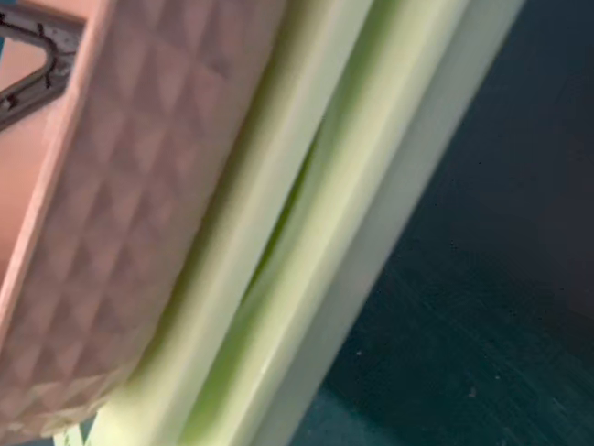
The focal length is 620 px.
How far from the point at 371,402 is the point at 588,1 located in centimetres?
16.8

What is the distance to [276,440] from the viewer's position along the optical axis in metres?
0.124

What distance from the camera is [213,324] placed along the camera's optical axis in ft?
0.357

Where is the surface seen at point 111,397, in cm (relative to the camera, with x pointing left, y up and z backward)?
(3.8, -3.3, -11.9)

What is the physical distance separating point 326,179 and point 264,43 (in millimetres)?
23

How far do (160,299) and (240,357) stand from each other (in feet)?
0.067

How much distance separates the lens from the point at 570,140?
10.61 inches

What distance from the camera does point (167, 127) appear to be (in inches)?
3.58

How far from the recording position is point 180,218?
100 mm

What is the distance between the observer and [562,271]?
0.250 m

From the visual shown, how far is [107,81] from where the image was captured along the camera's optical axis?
81 mm

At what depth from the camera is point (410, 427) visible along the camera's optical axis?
249 mm

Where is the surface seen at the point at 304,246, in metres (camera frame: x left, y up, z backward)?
(0.000, -0.004, -0.111)

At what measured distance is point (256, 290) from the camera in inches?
4.60

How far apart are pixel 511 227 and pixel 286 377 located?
0.168 meters

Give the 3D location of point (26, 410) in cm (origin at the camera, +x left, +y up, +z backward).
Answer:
(4.6, -3.0, -9.5)

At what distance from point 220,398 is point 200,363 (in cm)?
1.2
